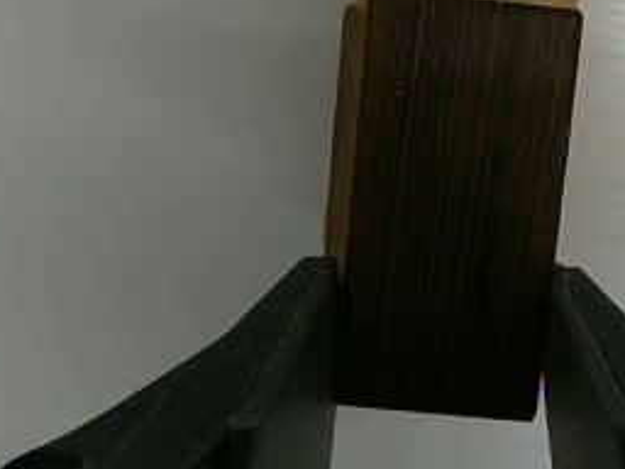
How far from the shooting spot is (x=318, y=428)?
12.4 centimetres

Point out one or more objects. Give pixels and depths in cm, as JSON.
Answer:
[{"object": "dark block", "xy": [460, 196], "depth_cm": 13.2}]

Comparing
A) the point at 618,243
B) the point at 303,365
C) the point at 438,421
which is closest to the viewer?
the point at 303,365

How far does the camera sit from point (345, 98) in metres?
0.227

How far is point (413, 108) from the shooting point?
131 mm

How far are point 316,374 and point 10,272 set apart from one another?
0.172m

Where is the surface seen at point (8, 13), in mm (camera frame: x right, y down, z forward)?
(-77, -57, 254)

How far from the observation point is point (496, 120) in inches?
5.07

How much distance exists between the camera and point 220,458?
7.8 centimetres

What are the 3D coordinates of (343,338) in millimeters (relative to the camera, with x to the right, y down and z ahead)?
(5, 15, 139)

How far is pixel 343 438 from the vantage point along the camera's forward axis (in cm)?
26.1

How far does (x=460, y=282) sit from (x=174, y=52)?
13.5 cm

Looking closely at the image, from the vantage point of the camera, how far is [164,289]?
0.262m

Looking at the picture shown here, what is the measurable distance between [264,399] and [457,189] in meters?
0.051

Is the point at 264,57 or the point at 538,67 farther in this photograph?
the point at 264,57

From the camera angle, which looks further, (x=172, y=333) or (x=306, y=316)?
(x=172, y=333)

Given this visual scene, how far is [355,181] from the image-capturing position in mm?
135
